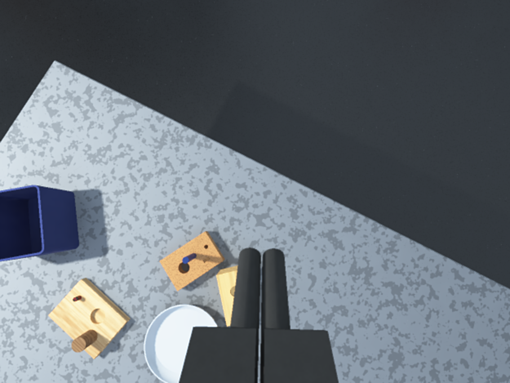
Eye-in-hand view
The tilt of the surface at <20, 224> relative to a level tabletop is 90 degrees.
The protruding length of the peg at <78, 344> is 1 inch.
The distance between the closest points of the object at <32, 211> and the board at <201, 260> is 5 inches.
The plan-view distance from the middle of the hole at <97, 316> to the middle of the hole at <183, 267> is 6 inches.
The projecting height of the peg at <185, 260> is 2 inches.
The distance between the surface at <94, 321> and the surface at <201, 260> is 7 inches.
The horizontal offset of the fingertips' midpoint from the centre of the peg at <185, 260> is 4 inches.
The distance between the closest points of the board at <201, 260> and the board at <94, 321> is 3 inches.
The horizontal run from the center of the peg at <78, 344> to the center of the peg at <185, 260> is 8 inches.
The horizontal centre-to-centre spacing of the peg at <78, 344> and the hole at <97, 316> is 1 inch.
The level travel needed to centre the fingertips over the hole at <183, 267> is 5 inches.
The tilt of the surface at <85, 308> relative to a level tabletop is 0 degrees.
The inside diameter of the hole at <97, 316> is 1 inch.
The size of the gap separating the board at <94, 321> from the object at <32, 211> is 2 inches.
